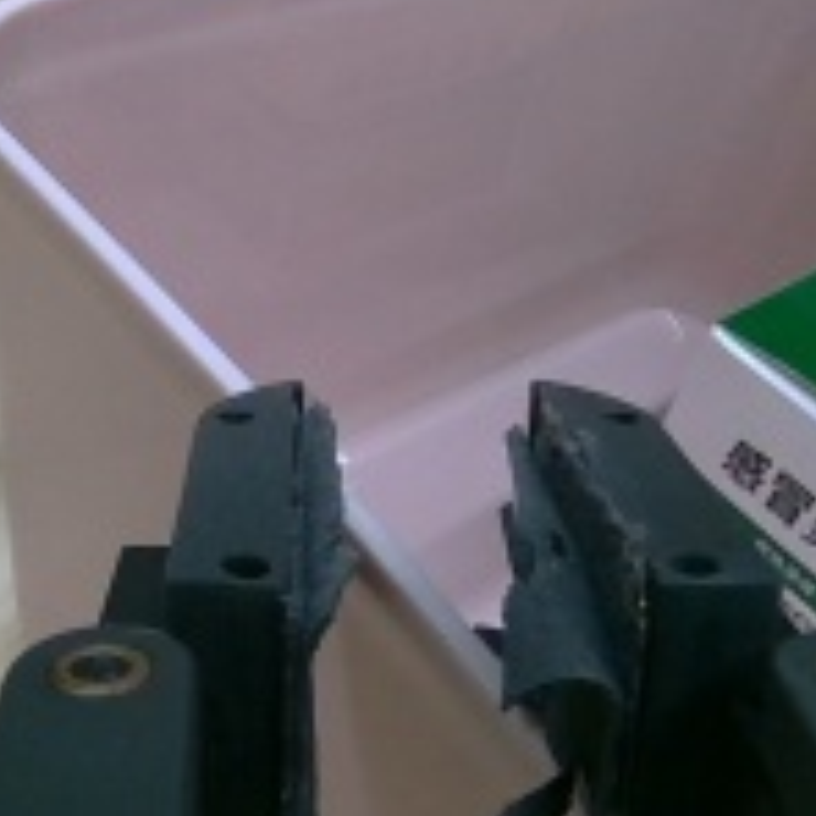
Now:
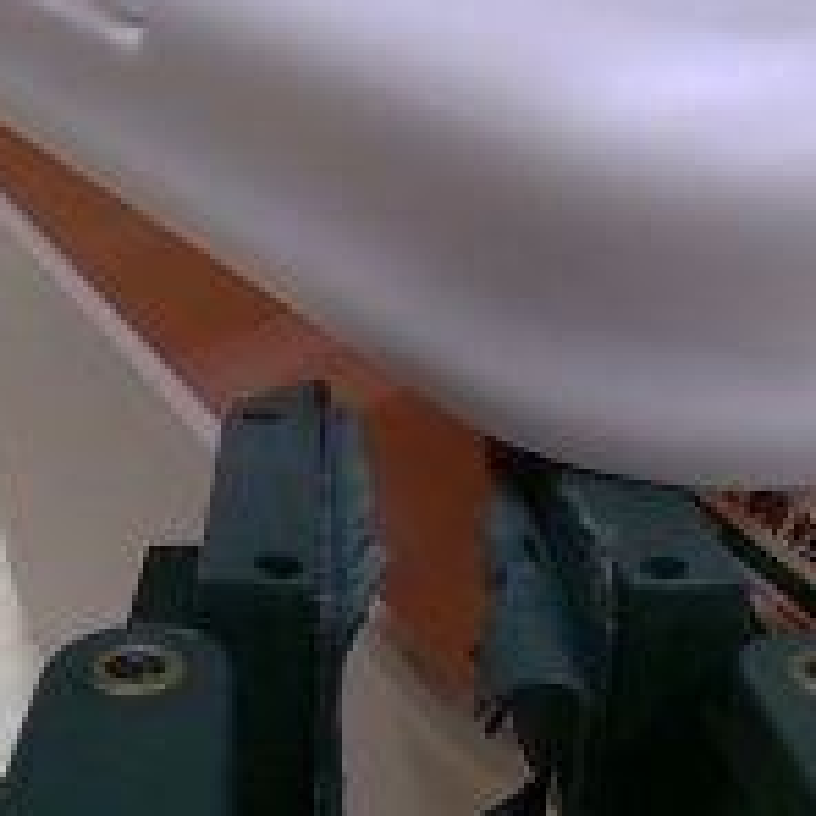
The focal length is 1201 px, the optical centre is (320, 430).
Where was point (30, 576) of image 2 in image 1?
[46, 611]
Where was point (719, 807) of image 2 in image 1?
on the gripper
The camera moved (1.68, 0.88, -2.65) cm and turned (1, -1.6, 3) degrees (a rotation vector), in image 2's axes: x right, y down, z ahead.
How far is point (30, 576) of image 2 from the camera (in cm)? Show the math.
Same point in image 1: (46, 611)
Lens distortion: small
With the camera's turn undone = (46, 611) rotated by (-1, 1.6, -3) degrees = (91, 645)
Parallax in y = 645 − 576 = 69 px
Pixels from centre = 645 − 430 = 215 px
Depth = (focal length × move down − pixels from centre × move ahead) ÷ parallax = (1201 × 0.88 − 215 × (-2.65)) ÷ 69 = (1056.88 − (-569.75)) ÷ 69 = 1626.63 ÷ 69 = 23.6 cm
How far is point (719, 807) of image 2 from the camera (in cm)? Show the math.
Same point in image 1: it moves with the camera, so can't triangulate
Estimated depth ≈ 7.6 cm
